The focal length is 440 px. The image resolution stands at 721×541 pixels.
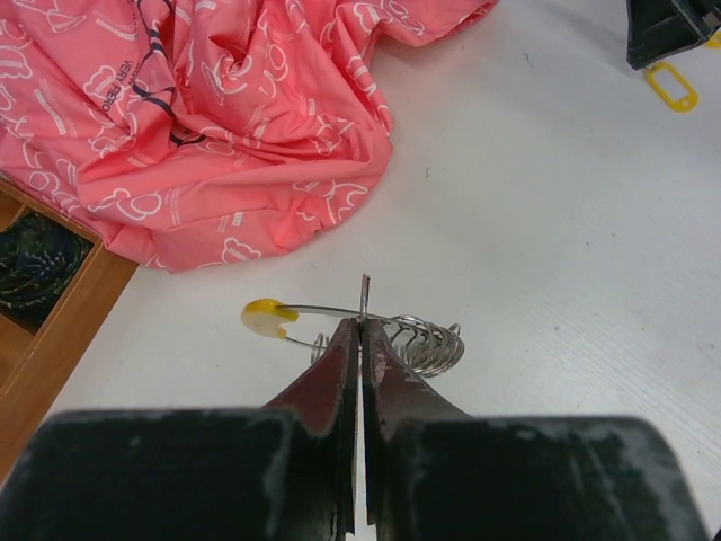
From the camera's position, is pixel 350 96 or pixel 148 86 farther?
pixel 148 86

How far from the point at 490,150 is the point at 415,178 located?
0.217 ft

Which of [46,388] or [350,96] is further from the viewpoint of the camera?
[46,388]

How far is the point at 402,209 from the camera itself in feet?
1.184

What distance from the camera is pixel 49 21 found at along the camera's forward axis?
38.8 centimetres

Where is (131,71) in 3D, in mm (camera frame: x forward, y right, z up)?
(394, -214, 180)

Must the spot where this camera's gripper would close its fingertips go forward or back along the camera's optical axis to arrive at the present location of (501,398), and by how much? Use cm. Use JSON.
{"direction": "forward", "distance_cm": 16.4}

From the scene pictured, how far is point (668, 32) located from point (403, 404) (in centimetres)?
35.5

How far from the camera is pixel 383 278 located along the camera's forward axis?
34.8 centimetres

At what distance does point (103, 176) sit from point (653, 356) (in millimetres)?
433

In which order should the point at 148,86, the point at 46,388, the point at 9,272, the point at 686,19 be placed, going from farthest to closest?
the point at 148,86 > the point at 46,388 > the point at 9,272 > the point at 686,19

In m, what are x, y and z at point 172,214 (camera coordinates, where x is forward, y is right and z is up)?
(0.304, -0.135, 0.038)

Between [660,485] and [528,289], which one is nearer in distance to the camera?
[660,485]

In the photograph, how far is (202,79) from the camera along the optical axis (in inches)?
12.94

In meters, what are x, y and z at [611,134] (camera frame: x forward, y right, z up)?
(0.351, 0.196, 0.109)

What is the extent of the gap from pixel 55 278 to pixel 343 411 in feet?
1.168

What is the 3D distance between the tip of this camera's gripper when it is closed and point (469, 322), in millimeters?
198

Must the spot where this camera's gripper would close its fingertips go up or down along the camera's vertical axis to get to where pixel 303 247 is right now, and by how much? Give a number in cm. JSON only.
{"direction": "up", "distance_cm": 3.8}

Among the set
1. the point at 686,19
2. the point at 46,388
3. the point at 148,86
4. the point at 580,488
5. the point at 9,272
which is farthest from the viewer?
the point at 148,86

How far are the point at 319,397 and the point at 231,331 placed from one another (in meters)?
0.293

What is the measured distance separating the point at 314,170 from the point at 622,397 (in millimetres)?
267

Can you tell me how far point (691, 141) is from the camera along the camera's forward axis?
340 mm

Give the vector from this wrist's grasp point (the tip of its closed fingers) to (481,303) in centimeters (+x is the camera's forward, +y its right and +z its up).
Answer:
(18.3, 8.9, -0.6)

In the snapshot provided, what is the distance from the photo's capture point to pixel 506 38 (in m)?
0.387

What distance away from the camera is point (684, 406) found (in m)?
0.295

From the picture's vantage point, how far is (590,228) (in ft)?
1.097

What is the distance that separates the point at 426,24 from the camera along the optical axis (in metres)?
0.350
